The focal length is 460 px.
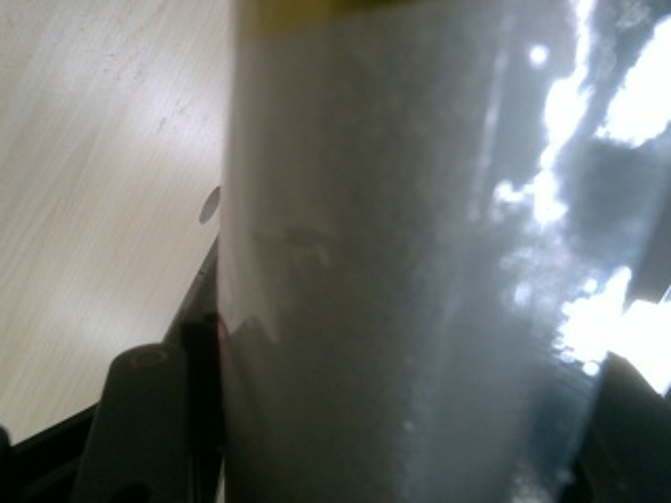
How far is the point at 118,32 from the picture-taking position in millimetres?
226

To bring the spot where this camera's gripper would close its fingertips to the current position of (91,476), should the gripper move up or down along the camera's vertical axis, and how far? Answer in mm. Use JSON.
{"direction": "down", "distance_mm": 19}

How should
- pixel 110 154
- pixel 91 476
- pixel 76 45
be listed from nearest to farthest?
pixel 91 476
pixel 76 45
pixel 110 154

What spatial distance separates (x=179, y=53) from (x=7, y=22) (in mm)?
115

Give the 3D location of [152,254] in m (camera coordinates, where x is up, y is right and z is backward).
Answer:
(-0.003, -0.159, -0.384)

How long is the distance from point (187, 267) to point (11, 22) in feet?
1.055

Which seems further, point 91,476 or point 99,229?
point 99,229

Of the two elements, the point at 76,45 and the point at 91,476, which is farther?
the point at 76,45

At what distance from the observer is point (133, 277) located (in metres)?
0.372

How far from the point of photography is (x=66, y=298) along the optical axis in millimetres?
298

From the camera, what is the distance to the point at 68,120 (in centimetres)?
22.2

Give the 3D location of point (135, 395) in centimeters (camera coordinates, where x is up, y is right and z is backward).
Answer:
(-2.1, -2.9, -6.3)

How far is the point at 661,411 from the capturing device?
0.067 metres

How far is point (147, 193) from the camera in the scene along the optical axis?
32.5 cm

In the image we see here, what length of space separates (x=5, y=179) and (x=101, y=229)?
9.1cm

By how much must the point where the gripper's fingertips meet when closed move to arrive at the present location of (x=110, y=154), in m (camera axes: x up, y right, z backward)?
(0.065, -0.135, -0.150)

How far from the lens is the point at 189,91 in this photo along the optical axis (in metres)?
0.311

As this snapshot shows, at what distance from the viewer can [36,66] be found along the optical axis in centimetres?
19.3

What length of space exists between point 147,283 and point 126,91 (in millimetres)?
203

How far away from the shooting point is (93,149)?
249 millimetres

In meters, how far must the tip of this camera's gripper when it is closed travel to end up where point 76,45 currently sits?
0.187

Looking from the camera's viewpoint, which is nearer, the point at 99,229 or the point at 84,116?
the point at 84,116

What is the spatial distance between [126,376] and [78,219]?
0.239 meters

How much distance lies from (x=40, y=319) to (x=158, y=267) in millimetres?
134

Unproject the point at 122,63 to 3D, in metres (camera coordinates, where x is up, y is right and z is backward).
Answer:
(0.102, -0.116, -0.238)

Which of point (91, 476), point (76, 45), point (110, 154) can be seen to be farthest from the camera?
point (110, 154)

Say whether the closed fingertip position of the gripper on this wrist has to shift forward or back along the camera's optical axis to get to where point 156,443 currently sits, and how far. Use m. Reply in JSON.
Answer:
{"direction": "back", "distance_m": 0.058}
